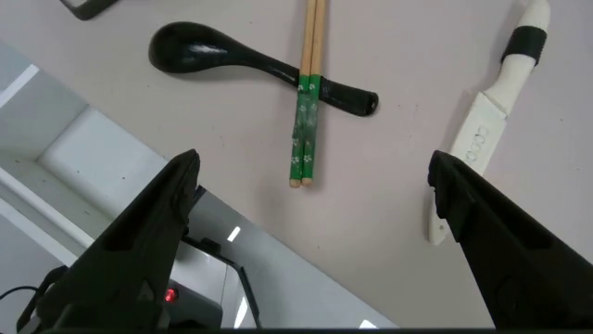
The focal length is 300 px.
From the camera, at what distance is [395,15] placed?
9.61 inches

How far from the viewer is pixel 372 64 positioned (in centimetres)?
23.2

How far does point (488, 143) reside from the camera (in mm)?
211

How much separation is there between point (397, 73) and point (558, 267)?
189 millimetres

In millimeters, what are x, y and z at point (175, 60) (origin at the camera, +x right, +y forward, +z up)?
(-81, 208, 74)

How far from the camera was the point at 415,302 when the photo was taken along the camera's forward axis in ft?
0.64

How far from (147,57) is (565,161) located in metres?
0.32

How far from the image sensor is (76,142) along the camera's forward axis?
62.2cm

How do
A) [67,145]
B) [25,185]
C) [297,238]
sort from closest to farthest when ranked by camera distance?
1. [297,238]
2. [25,185]
3. [67,145]

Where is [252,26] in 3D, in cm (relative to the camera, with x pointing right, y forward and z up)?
(-3.2, 23.4, 11.0)

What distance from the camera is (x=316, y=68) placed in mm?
207

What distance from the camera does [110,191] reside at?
608mm

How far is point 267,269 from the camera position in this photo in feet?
2.83

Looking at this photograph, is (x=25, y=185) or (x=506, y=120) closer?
(x=506, y=120)

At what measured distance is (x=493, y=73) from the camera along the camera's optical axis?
0.775 feet

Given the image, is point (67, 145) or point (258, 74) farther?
point (67, 145)

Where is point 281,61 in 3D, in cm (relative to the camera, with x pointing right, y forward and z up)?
(-0.8, 20.6, 7.2)

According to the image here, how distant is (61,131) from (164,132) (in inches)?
22.34

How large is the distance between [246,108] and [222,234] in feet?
2.20

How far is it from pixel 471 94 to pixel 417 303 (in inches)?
6.27

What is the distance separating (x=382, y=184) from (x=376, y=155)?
2.1cm

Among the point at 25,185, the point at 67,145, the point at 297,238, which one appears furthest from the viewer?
the point at 67,145

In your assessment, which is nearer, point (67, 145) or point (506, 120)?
point (506, 120)
